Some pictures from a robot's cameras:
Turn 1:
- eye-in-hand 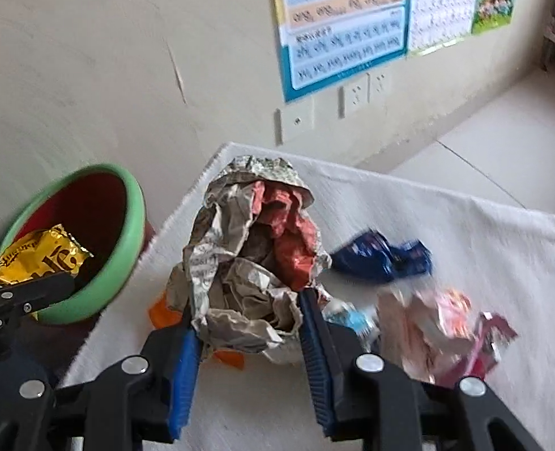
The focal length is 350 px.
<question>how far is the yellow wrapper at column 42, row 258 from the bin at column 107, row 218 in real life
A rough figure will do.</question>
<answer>around 376 mm</answer>
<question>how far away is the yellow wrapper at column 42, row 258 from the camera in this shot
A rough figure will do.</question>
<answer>around 174 mm</answer>
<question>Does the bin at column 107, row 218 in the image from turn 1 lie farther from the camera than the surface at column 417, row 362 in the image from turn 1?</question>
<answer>yep</answer>
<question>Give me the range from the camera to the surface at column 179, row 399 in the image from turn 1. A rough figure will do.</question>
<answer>around 73 mm</answer>
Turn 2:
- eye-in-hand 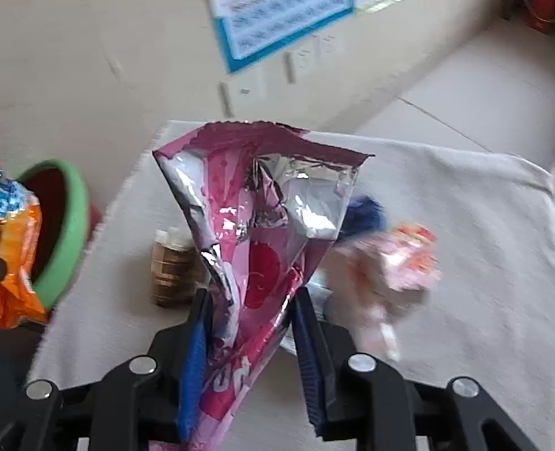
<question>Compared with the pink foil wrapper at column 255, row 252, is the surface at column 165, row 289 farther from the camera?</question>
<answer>yep</answer>
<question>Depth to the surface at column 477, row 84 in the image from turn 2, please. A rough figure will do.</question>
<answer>around 1138 mm</answer>
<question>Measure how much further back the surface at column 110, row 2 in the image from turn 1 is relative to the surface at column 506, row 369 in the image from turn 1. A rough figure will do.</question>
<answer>around 82 mm</answer>
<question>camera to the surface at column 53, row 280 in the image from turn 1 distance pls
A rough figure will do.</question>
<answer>around 165 mm</answer>
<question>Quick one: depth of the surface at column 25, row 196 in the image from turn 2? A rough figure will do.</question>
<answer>around 218 mm</answer>
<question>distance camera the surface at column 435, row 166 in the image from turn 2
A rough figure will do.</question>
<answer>around 371 mm</answer>
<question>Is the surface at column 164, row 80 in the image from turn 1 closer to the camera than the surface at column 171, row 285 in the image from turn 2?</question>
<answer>nope</answer>
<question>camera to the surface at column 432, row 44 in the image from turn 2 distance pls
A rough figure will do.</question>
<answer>around 1100 mm</answer>
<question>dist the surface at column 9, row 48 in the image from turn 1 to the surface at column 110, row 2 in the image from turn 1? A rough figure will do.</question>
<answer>around 150 mm</answer>
